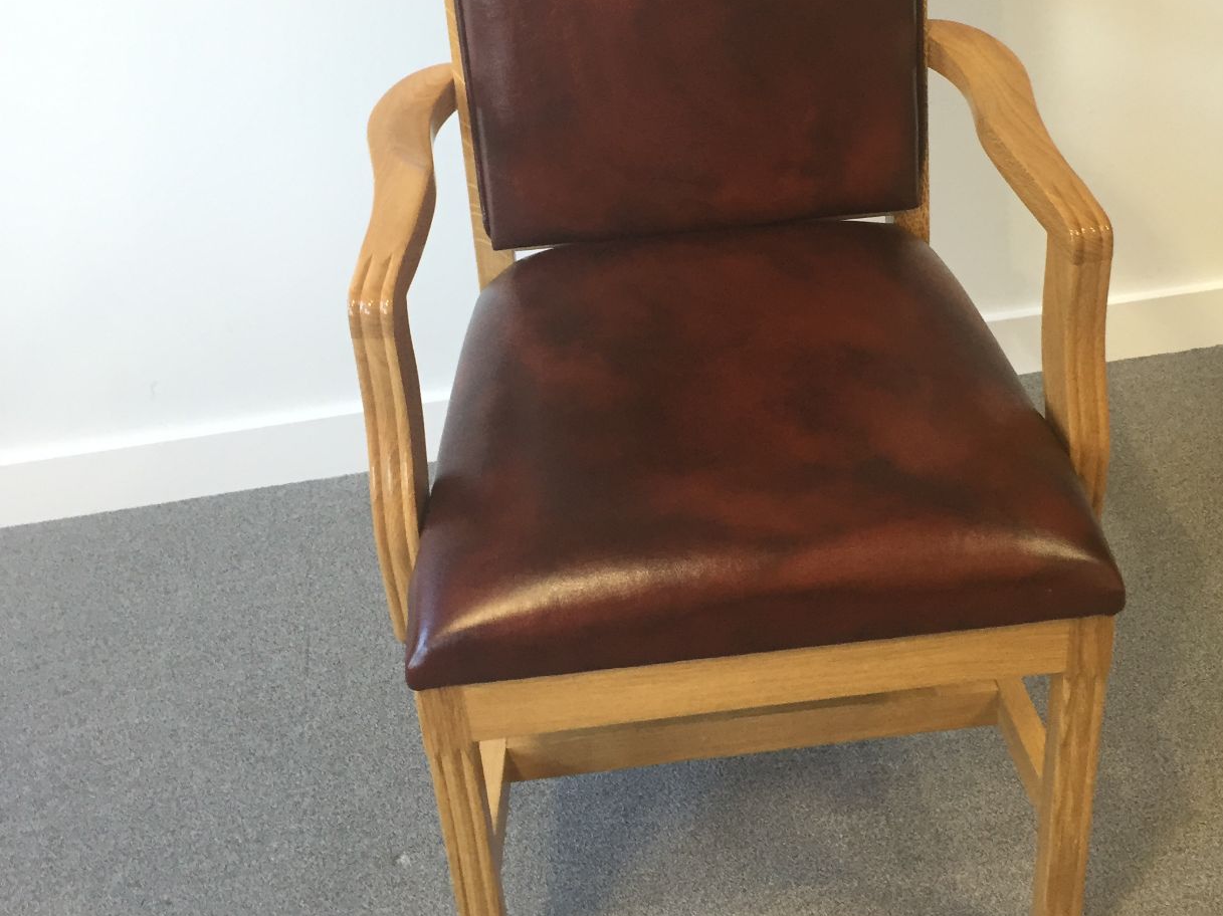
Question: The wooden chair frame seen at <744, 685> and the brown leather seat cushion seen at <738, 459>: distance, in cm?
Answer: 17 centimetres

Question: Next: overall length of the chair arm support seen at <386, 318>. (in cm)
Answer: 43 centimetres

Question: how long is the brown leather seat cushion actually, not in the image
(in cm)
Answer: 48 centimetres

